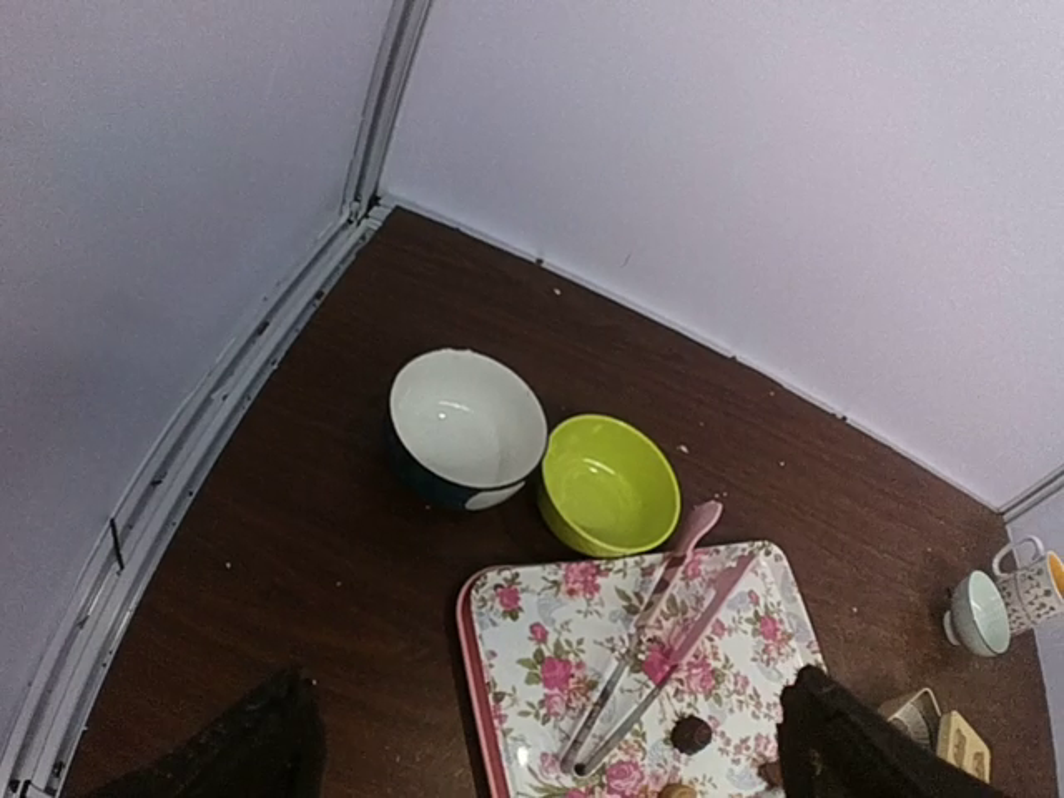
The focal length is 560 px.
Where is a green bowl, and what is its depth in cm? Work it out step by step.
Pixel: (610, 489)
Edges: (542, 479), (679, 495)
Size in pixels = sqrt((679 - 542)^2 + (495 - 479)^2) = 138 px
Physical size ≈ 10.6 cm
Distance from the camera = focal length * physical size / size in pixels = 560 * 10.6 / 138 = 43.0 cm
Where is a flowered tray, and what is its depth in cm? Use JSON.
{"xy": [544, 627], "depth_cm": 36.1}
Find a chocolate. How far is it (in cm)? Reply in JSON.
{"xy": [692, 732], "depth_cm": 33.7}
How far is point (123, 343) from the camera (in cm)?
25.9
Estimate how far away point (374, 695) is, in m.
0.297
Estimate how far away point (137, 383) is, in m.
0.288
